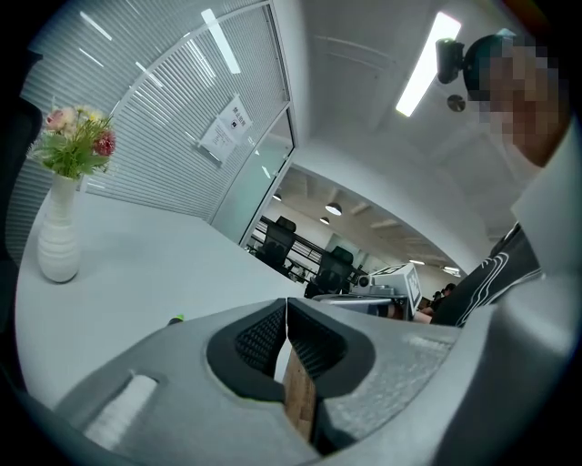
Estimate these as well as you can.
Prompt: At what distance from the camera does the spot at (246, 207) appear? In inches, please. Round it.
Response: 78 in, roughly.

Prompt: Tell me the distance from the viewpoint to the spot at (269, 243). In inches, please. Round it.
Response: Estimated at 86 in.

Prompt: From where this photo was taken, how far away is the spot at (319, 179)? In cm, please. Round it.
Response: About 248 cm from the camera.

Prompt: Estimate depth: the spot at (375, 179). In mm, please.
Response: Approximately 2243 mm.

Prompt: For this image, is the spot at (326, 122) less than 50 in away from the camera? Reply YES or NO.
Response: NO

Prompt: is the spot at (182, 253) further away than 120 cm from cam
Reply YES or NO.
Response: NO

